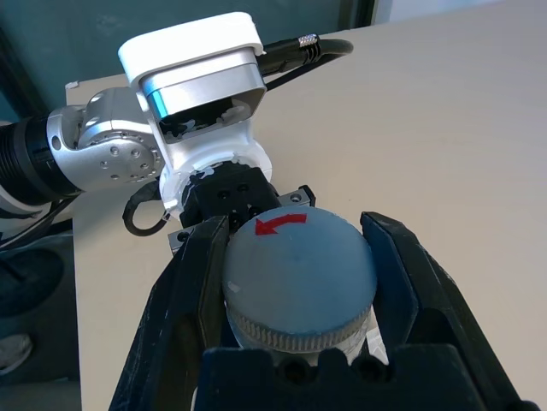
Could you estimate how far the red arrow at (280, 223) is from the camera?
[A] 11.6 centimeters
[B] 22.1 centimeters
[A]
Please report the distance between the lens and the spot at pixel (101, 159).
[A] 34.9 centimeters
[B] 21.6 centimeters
[B]
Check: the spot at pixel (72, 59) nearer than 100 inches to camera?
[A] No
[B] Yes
[B]
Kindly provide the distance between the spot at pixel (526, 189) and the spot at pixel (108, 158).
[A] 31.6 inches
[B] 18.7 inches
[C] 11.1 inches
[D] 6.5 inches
[B]
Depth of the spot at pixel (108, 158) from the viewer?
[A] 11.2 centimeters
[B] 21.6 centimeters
[B]
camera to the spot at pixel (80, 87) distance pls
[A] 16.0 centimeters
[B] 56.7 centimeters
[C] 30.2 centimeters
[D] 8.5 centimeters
[B]
